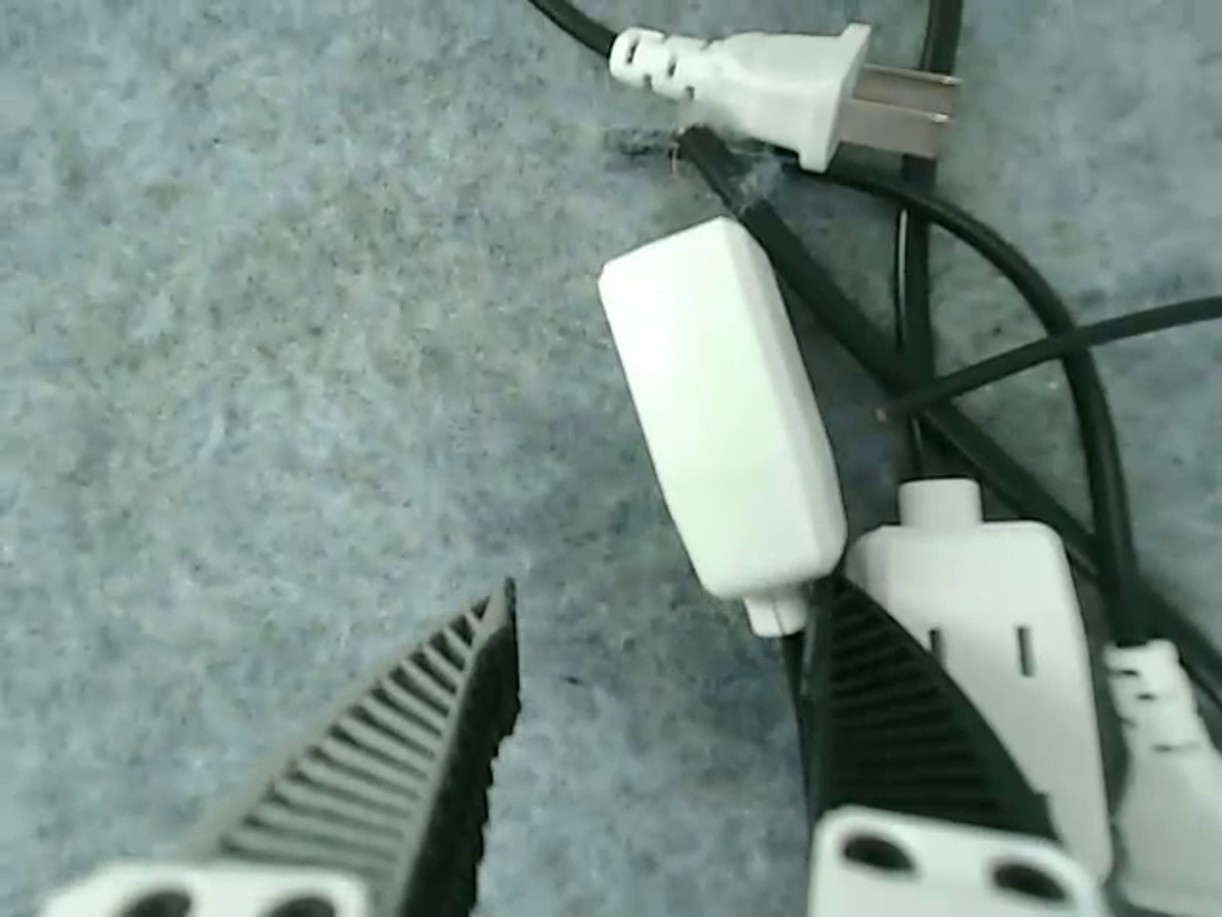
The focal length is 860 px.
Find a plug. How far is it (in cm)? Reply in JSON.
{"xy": [783, 86], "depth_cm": 12.6}
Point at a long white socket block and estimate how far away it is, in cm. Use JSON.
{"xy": [724, 430], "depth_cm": 11.3}
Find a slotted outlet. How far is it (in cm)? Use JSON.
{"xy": [1003, 633], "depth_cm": 12.0}
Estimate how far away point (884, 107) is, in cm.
12.6
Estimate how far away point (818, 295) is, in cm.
13.8
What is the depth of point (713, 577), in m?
0.115
